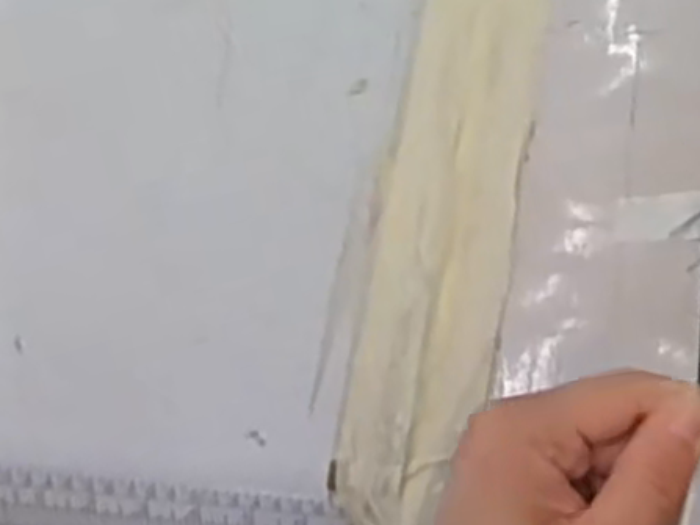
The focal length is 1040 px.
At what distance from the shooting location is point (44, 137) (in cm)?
56.2

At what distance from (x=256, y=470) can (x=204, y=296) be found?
88 mm

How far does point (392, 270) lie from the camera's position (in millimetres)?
508

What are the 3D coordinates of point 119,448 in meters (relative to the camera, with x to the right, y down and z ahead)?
(-0.103, 0.086, 0.516)

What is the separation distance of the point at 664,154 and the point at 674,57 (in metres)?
0.054

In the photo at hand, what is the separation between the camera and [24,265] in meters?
0.546

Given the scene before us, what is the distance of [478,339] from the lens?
1.607 feet

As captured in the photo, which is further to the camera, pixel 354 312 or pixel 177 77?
pixel 177 77

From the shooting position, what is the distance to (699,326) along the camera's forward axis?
0.464m

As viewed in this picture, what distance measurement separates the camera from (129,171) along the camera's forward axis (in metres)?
0.550

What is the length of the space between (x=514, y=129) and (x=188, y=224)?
16.8 cm

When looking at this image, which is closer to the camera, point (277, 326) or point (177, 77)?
point (277, 326)

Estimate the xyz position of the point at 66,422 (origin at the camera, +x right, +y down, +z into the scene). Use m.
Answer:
(-0.128, 0.074, 0.523)

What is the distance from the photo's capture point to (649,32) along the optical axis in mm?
516

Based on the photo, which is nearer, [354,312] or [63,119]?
[354,312]

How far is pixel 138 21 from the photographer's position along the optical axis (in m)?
0.576

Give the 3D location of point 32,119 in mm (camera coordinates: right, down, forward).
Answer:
(-156, -73, 565)

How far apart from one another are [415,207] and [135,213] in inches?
5.43

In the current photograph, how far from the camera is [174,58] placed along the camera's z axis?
0.567 m

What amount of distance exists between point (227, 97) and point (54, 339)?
14.5 centimetres

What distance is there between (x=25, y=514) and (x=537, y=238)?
27.2cm
